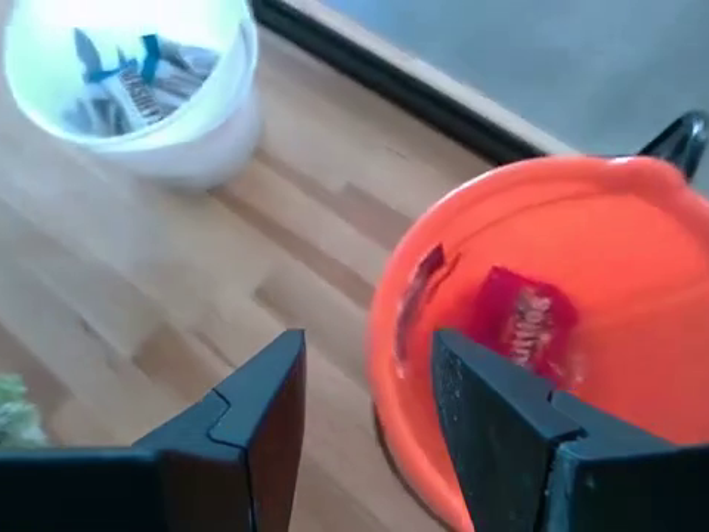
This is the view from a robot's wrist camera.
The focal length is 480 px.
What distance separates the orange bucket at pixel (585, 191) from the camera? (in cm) I'd estimate 22.0 cm.
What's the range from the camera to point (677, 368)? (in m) Depth: 0.241 m.
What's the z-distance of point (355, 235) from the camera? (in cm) It's about 35.4 cm away.
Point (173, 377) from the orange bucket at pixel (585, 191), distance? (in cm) They're about 28.8 cm apart.
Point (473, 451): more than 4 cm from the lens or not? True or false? true
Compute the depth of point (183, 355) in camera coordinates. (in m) Roughly 0.342 m.
